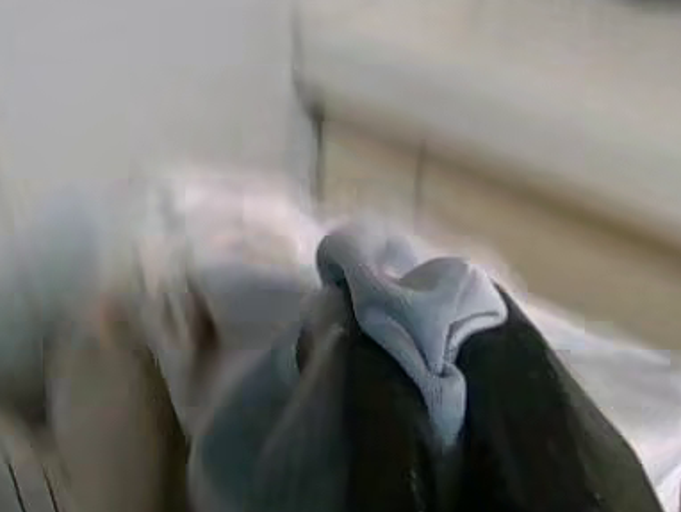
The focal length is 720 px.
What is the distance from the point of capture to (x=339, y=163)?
15.61 inches

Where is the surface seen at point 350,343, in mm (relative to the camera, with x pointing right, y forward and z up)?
(1, 71, -9)

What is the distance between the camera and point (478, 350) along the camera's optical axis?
7.1cm

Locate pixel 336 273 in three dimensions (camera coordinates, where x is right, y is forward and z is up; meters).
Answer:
(0.000, 0.083, -0.002)

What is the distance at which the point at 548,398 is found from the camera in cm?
6.5

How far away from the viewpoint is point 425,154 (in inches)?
13.96

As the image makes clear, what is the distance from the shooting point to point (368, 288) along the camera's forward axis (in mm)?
76

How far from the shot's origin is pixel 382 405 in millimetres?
63

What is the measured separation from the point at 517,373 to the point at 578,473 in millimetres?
11

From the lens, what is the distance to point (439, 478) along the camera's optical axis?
2.50 inches

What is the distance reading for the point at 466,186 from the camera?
35.2 cm

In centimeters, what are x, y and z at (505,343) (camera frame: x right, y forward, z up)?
(1.6, 7.1, -0.9)

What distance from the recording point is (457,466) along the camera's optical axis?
6.4cm
